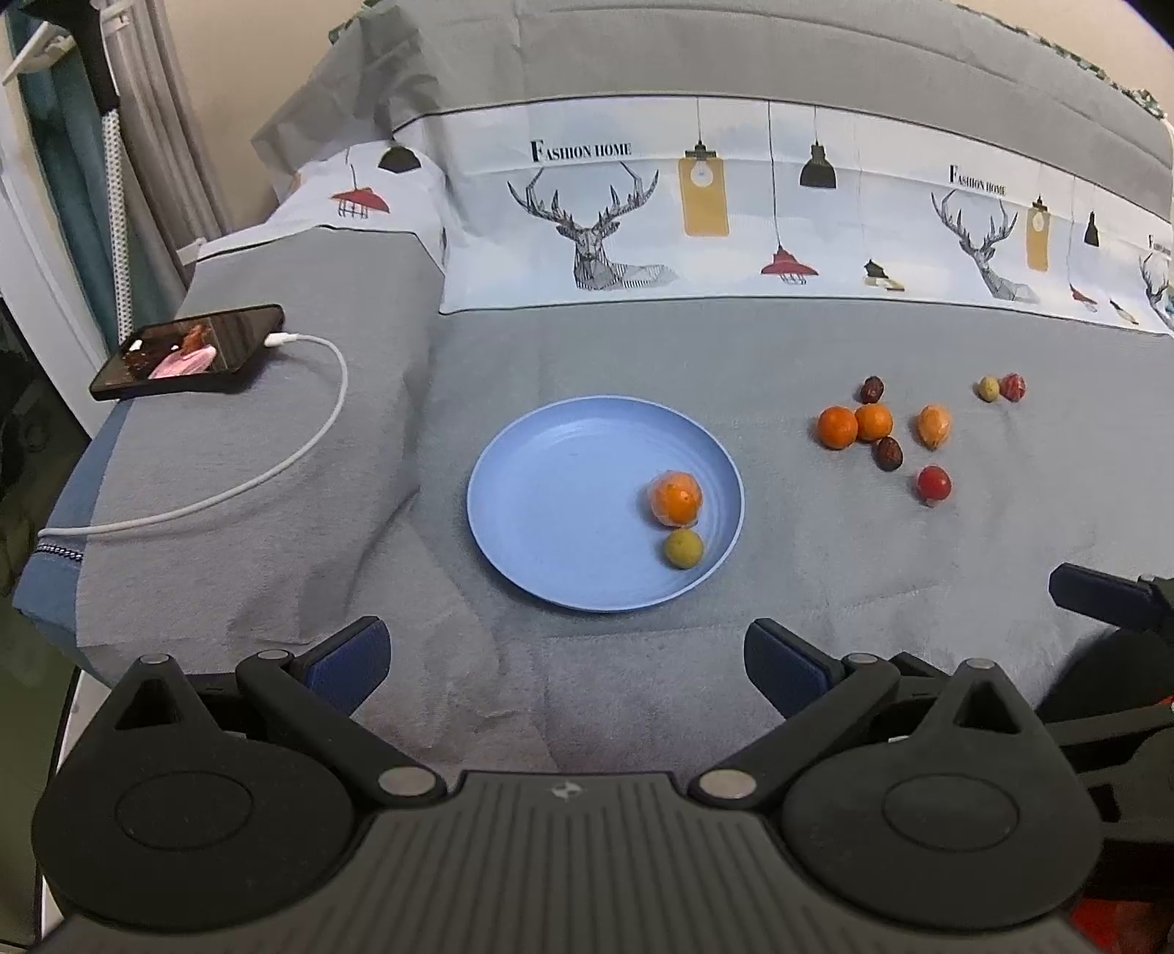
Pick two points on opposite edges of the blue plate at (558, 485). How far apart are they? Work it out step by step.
Actual size ≈ 19.6 cm
Edge pixels: (466, 504), (744, 504)
Size in pixels = 744 − 466 = 278 px
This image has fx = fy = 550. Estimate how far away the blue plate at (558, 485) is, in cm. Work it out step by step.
Depth = focal length × actual size / size in pixels = 550 × 19.6 / 278 = 38.8 cm
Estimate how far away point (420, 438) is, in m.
0.460
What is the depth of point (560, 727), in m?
0.301
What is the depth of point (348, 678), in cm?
11.2
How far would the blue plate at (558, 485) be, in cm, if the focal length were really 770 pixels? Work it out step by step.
Depth = focal length × actual size / size in pixels = 770 × 19.6 / 278 = 54.3 cm
